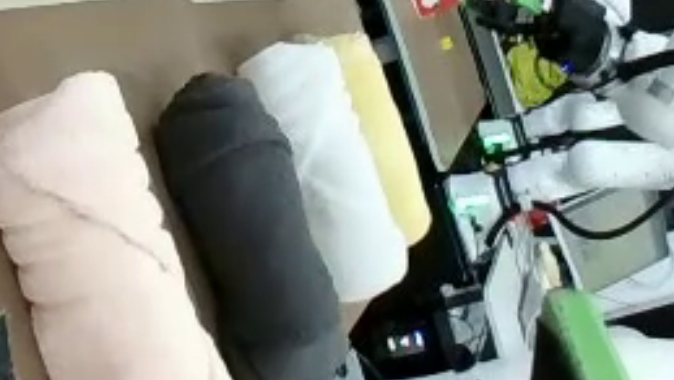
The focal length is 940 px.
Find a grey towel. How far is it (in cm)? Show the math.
Pixel: (225, 152)
Endpoints: (199, 253), (303, 219)
Size in the image = sqrt((303 - 199)^2 + (253 - 219)^2) = 109 px
True size: about 6.7 cm
Depth = focal length * true size / size in the image = 940 * 6.7 / 109 = 57.8 cm
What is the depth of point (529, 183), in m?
2.169
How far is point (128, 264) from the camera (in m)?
0.382
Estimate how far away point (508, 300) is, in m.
2.306
